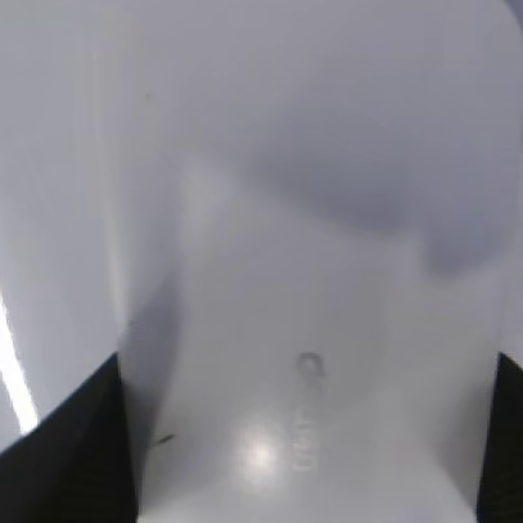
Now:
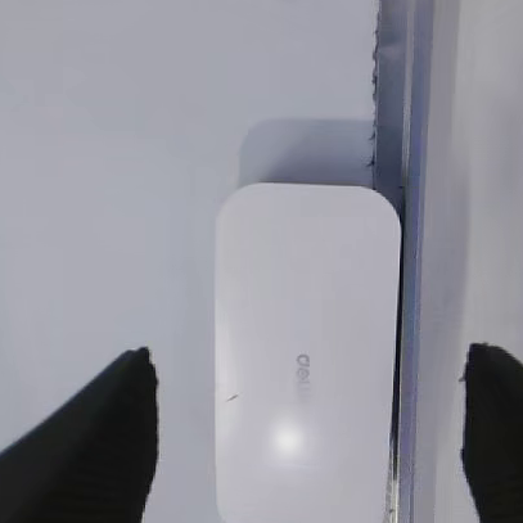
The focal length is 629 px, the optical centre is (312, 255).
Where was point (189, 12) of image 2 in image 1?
out of view
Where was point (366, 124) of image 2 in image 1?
out of view
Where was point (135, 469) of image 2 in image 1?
on the gripper
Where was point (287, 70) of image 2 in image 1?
out of view
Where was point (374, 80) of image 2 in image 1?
out of view
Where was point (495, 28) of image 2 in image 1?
out of view
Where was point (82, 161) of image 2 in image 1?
out of view
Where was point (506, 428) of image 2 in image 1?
on the gripper
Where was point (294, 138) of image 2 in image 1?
out of view
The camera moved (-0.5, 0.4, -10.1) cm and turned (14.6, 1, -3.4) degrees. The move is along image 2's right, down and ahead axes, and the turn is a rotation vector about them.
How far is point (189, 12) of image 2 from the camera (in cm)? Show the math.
Same point in image 1: out of view, so can't triangulate
Depth by eye ~ 21.8 cm
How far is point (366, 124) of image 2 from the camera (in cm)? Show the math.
Same point in image 1: out of view, so can't triangulate
Depth by eye ~ 22.4 cm
